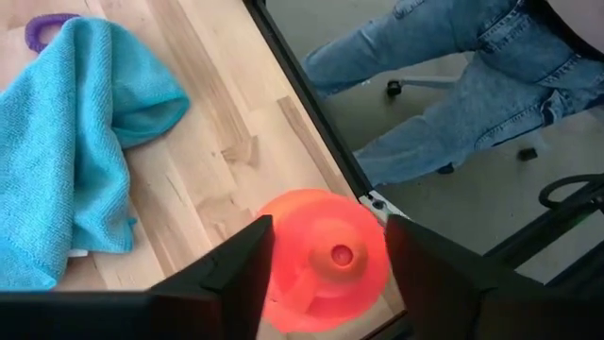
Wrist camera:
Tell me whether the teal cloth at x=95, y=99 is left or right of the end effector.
left
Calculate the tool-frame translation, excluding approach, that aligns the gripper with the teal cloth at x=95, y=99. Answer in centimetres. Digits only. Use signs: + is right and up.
-18.3, 2.7
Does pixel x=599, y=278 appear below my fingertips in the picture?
yes
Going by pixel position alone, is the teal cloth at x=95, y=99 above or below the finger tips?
above
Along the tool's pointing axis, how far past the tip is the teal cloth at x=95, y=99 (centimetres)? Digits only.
15.9
